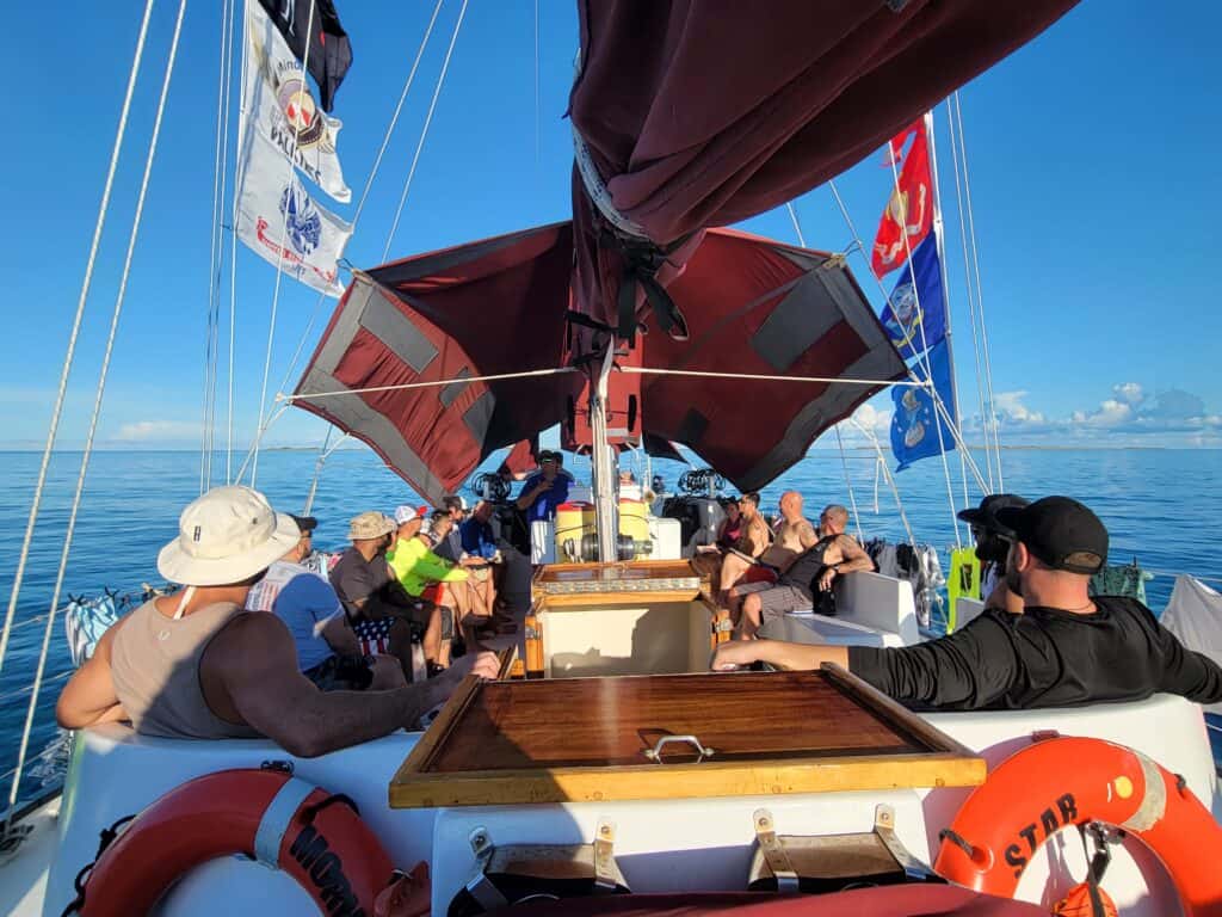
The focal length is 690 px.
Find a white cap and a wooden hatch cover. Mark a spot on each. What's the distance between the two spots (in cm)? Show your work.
White cap: at (226, 539), depth ~ 141.3 cm
Wooden hatch cover: at (673, 739), depth ~ 100.7 cm
Difference across the image ~ 91.8 cm
Depth difference = 141.3 - 100.7 = 40.6 cm
Total distance = sqrt(difference across the image**2 + depth difference**2) = sqrt(91.8**2 + 40.6**2) = 100.4 cm
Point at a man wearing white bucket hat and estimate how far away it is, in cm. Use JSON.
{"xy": [232, 648], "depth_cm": 130.0}
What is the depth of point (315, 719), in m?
1.281
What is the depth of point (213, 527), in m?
1.411
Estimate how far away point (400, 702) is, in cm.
137.2
